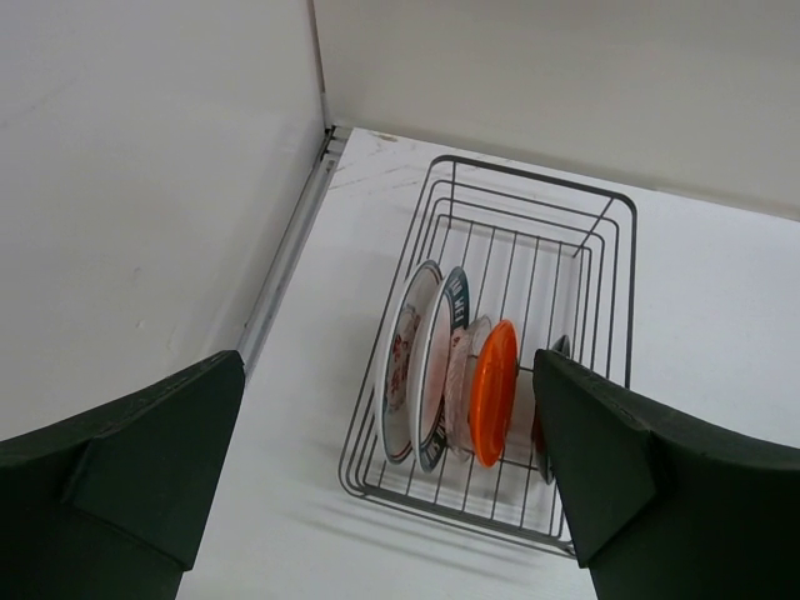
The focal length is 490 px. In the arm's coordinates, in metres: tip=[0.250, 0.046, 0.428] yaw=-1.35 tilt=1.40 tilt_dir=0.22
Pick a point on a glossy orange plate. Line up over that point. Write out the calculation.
Glossy orange plate: at (494, 390)
Spot straight below the gripper: (381, 516)
Offset right in the image: about 0.107 m
Offset up in the image: about 0.103 m
Image right, in the arm's axes = (cos(yaw), sin(yaw)) = (cos(-1.35), sin(-1.35)) = (0.219, -0.976)
Image up, in the arm's axes = (-sin(yaw), cos(yaw)) = (0.976, 0.219)
Move = offset right * image right + offset up * image up = 0.107 * (0.219, -0.976) + 0.103 * (0.976, 0.219) = (0.124, -0.082) m
Goal = tip + move = (0.250, 0.046) + (0.124, -0.082) = (0.374, -0.036) m
Distance to move = sqrt(0.124^2 + (-0.082)^2) = 0.149 m
Lined up before moving (within 0.02 m)? 0.149 >= 0.02, so no
